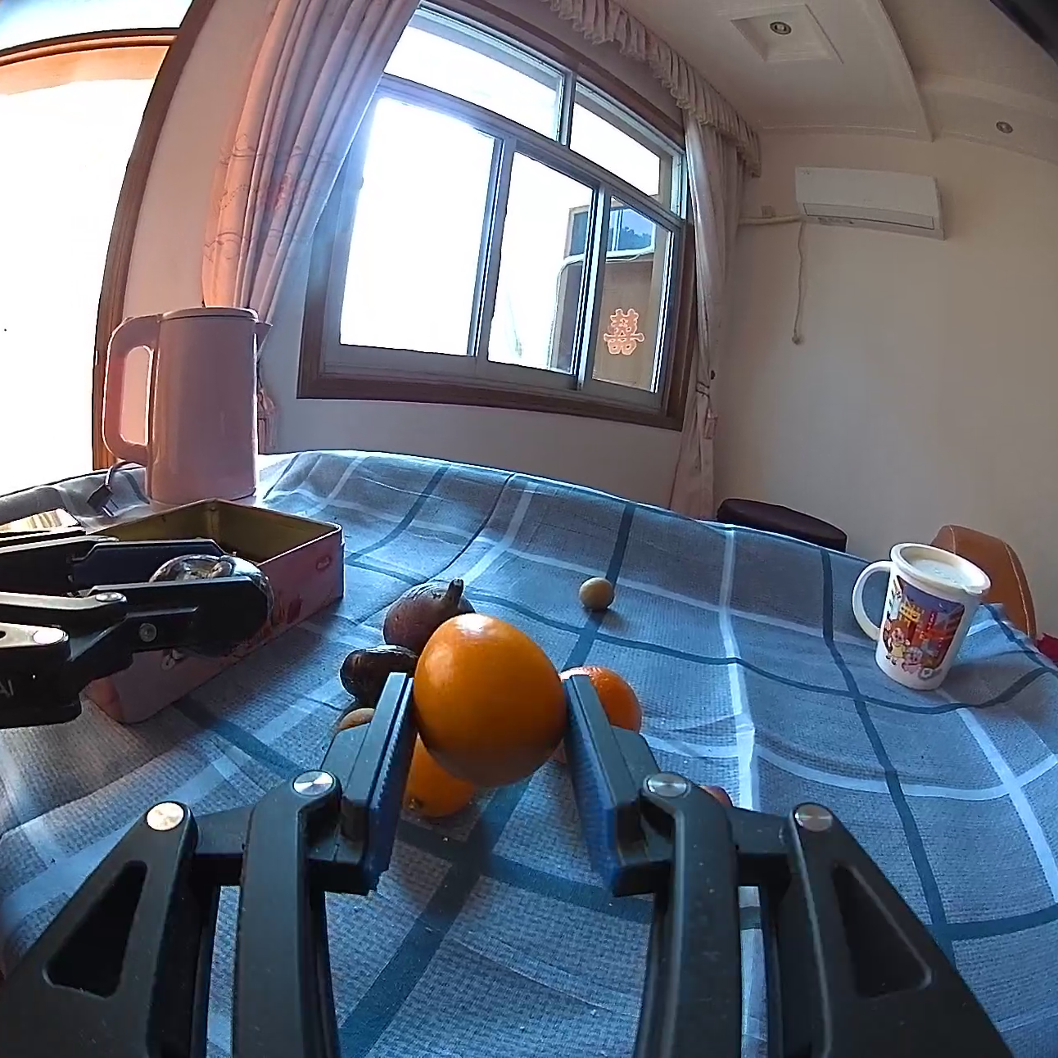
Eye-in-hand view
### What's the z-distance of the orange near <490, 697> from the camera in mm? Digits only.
100

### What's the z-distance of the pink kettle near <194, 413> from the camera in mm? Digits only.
462

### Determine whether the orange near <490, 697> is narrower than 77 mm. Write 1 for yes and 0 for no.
1

